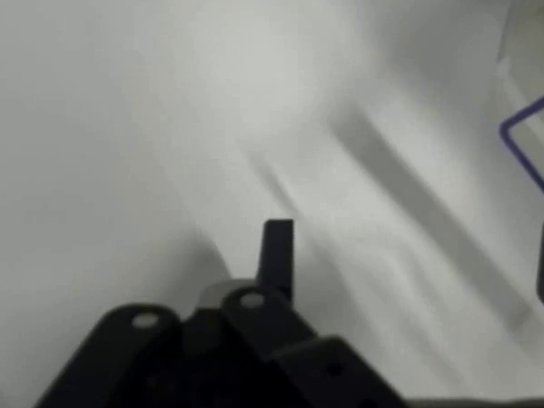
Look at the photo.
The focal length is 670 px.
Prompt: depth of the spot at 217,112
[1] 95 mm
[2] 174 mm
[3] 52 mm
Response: 2

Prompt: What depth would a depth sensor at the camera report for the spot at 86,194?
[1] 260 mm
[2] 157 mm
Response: 2

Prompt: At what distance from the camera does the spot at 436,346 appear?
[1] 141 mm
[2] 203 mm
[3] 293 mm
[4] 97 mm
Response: 2

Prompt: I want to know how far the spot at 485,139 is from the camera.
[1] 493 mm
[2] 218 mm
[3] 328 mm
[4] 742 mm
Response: 2

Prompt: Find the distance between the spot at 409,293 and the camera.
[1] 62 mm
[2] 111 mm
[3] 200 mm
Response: 3

